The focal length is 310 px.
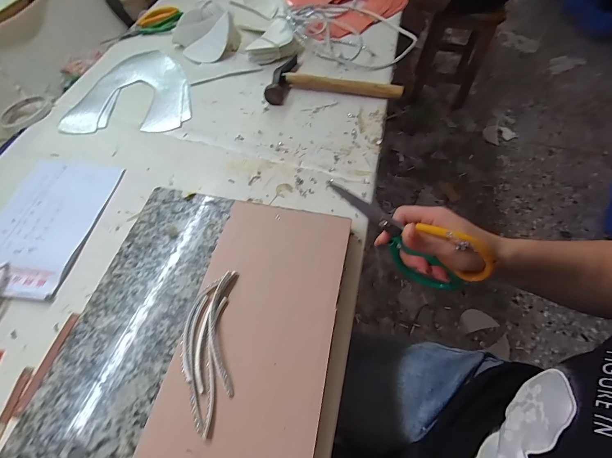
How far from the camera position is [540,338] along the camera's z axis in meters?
1.032

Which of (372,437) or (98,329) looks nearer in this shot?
(98,329)

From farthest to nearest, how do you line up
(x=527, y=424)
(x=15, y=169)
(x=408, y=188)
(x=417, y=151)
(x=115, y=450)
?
(x=417, y=151)
(x=408, y=188)
(x=15, y=169)
(x=115, y=450)
(x=527, y=424)

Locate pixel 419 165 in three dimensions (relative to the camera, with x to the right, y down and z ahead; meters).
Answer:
(0.522, -0.291, 1.421)

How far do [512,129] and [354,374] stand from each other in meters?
1.732

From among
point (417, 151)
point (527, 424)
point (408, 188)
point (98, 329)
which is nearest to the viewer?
point (527, 424)

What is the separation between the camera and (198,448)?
0.281 metres

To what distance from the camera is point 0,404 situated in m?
0.324

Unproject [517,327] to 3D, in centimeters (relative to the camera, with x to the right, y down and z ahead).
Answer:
(72.1, 33.5, 105.3)

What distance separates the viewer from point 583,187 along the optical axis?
54.53 inches

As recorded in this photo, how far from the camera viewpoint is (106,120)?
54.7 centimetres

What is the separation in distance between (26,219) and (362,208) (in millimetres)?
465

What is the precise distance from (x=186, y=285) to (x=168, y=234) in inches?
3.07

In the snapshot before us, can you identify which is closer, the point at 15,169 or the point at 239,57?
the point at 15,169

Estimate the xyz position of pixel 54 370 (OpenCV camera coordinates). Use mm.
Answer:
(-257, 145, 316)

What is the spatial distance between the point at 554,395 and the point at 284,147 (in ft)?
1.438

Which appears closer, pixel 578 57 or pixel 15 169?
pixel 15 169

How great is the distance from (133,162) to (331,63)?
410 mm

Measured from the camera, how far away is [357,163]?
1.594 ft

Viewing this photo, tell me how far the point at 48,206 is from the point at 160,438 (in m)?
0.363

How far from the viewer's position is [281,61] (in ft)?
2.064

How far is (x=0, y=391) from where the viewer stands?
329 mm

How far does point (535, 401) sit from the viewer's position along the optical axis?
0.808 feet
